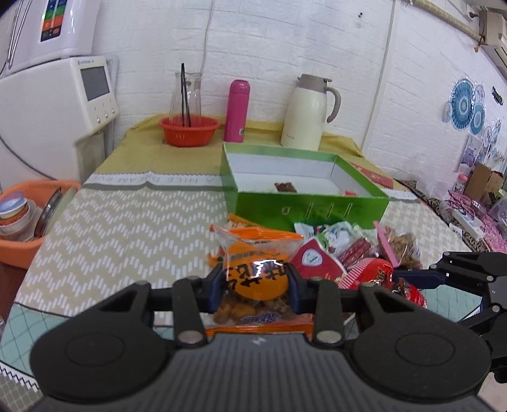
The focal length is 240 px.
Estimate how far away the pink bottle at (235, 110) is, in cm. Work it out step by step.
Physical size ~ 6.3 cm
Edges: (226, 109), (247, 112)
Size in pixels = sqrt((247 - 226)**2 + (112 - 109)**2) = 21 px
Distance = focal length * physical size / size in pixels = 240 * 6.3 / 21 = 72.0 cm
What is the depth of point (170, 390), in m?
0.037
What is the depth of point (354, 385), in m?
0.039
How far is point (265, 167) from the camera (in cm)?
52.5
